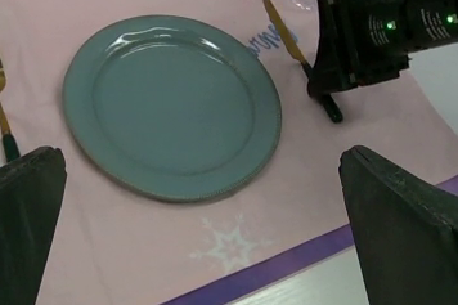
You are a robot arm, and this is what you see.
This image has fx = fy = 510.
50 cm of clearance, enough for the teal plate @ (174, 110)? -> Yes
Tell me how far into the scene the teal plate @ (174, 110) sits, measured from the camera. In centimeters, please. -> 50.8 cm
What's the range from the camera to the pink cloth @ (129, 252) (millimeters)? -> 421 mm
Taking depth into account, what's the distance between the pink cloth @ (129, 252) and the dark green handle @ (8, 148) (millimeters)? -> 141 mm
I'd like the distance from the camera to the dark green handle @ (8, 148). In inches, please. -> 17.4 in
